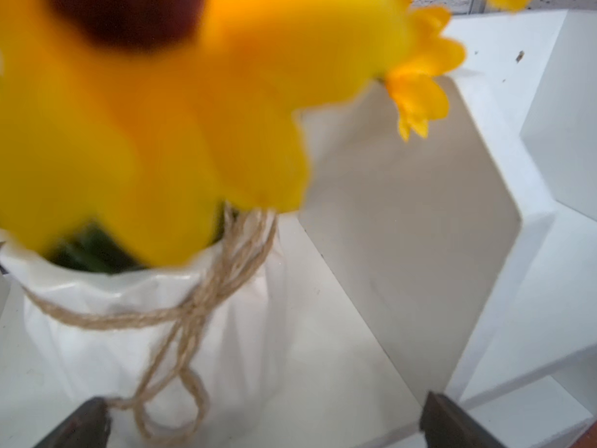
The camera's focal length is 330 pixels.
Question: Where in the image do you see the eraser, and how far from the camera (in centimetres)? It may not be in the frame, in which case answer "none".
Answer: none

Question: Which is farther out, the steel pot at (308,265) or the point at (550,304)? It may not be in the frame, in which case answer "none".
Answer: none

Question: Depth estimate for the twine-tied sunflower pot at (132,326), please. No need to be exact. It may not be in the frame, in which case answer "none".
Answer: Estimated at 9 centimeters.

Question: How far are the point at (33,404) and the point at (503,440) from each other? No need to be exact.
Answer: About 31 centimeters, straight-line.

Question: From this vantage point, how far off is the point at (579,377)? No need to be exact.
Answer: 30 centimeters, roughly.

